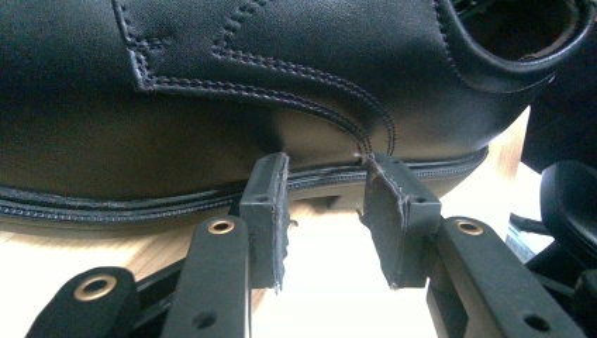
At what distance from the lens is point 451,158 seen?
0.163 m

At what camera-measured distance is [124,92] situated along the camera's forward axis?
86 millimetres

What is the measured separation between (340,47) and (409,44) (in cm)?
2.2

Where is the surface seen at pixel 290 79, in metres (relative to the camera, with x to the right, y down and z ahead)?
(-0.002, -0.026, 0.088)

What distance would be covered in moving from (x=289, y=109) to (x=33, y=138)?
0.074 m

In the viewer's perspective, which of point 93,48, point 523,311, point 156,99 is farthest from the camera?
point 156,99

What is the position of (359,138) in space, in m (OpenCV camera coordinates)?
(0.023, -0.012, 0.117)

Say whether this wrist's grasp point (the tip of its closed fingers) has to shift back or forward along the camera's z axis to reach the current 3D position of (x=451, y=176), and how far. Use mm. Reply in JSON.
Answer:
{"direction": "forward", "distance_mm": 53}

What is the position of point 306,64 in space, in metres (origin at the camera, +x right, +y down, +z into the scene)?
(0.002, -0.030, 0.087)

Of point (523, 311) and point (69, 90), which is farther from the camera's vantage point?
point (69, 90)

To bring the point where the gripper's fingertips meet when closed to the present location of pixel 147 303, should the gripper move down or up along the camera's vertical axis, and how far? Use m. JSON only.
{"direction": "down", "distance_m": 0.021}

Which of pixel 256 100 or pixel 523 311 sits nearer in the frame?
pixel 523 311

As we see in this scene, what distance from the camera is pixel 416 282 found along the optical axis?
83mm

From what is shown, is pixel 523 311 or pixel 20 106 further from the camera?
pixel 20 106

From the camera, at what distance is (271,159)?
0.098 meters

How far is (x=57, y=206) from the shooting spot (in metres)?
0.093

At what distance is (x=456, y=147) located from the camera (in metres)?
0.154

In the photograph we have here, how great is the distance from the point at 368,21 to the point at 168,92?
0.196 feet

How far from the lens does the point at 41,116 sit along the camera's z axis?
90 millimetres

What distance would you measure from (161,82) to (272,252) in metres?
0.052

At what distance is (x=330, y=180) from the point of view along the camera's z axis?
13.4cm

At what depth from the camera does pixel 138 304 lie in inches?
2.35

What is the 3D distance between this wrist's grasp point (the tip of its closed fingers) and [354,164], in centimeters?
2.8

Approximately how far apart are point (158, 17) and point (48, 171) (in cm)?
5.5

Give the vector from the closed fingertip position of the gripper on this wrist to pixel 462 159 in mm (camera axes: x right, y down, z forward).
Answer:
(81, -13, 55)

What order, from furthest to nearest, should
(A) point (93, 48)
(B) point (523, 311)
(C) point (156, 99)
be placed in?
(C) point (156, 99), (A) point (93, 48), (B) point (523, 311)

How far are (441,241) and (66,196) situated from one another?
10.8 cm
